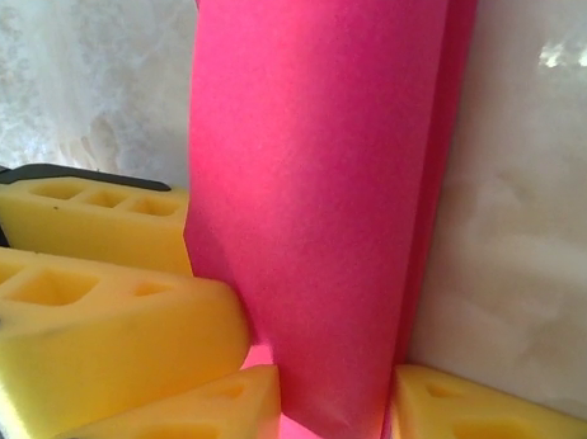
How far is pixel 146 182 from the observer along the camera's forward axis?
0.127 meters

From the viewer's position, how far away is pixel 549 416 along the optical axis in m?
0.068

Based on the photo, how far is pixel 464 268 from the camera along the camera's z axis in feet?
0.246

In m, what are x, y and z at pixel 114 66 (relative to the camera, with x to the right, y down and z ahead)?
(-0.055, -0.047, 0.156)

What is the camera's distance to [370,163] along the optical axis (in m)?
0.073

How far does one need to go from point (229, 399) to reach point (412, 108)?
5.1 cm

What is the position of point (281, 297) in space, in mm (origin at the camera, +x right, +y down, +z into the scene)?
(-2, 14, 92)

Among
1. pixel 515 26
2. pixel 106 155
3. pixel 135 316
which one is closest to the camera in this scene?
pixel 515 26

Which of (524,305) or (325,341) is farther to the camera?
(325,341)

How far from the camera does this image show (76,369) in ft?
0.250

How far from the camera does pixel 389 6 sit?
63mm

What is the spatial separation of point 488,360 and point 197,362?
0.159 feet

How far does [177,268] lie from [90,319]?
0.031 metres

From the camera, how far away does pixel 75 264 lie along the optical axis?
3.71 inches

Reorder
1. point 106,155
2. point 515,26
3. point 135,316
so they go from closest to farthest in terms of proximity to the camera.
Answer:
1. point 515,26
2. point 135,316
3. point 106,155

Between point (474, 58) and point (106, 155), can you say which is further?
point (106, 155)

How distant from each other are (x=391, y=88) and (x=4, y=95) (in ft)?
0.964

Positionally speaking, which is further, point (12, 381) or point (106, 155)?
point (106, 155)

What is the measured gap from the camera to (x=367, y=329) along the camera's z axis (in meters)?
0.087

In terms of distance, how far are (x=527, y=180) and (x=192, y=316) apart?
5.8cm

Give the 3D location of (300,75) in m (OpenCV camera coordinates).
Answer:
(0.001, -0.021, 0.072)

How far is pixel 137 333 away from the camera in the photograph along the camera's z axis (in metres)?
0.081

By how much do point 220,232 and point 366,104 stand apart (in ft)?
0.132
